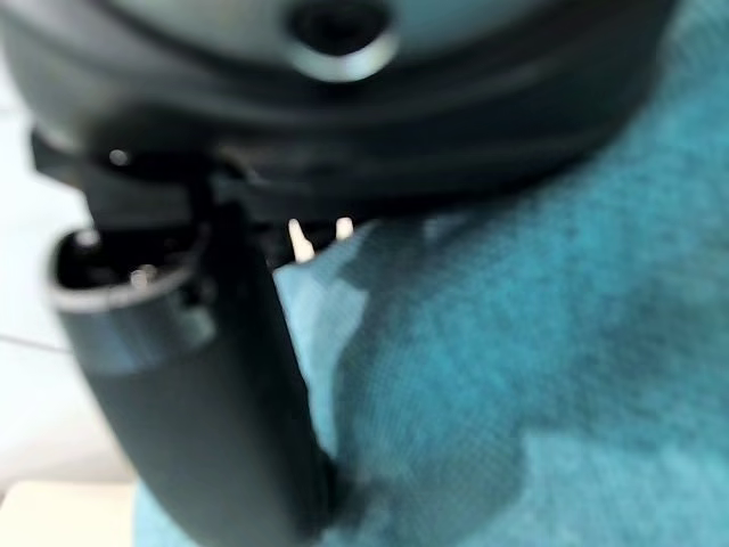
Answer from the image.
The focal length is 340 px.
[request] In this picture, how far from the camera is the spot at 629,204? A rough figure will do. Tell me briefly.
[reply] Looks like 0.06 m.
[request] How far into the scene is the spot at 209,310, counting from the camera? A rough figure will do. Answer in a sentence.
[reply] Its depth is about 0.06 m.
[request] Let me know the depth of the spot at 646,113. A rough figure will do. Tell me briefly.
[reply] Roughly 0.06 m from the viewpoint.
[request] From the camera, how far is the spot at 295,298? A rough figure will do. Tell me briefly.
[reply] Around 0.12 m.
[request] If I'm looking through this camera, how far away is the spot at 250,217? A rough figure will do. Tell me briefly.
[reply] Estimated at 0.07 m.
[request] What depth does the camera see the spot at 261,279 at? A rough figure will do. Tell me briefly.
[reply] Somewhere near 0.07 m.
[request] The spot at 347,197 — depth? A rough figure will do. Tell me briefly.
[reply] Around 0.07 m.
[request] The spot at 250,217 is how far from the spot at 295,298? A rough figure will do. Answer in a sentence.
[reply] They're about 0.05 m apart.
